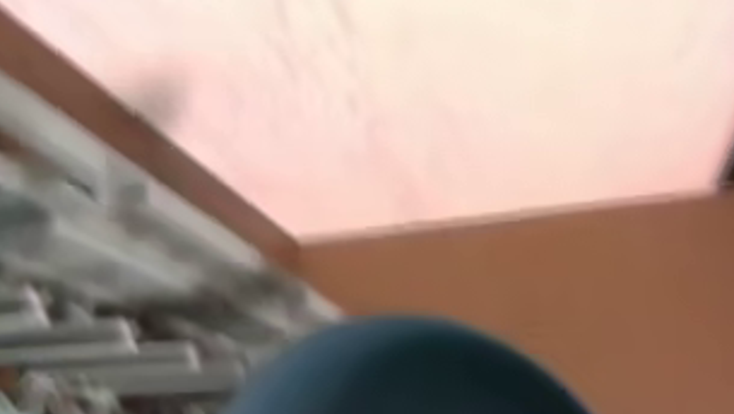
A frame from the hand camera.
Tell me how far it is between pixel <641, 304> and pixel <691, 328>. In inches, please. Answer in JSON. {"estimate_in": 1.5}
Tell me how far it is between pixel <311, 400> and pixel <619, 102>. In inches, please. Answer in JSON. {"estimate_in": 11.3}
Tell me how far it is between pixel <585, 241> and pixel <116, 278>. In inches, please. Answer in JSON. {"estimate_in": 18.0}
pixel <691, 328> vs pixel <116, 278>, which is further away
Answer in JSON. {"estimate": "pixel <691, 328>"}
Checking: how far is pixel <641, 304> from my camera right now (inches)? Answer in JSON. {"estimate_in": 26.5}
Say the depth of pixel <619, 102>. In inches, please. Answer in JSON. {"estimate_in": 20.7}
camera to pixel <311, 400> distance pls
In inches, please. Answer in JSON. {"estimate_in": 14.1}
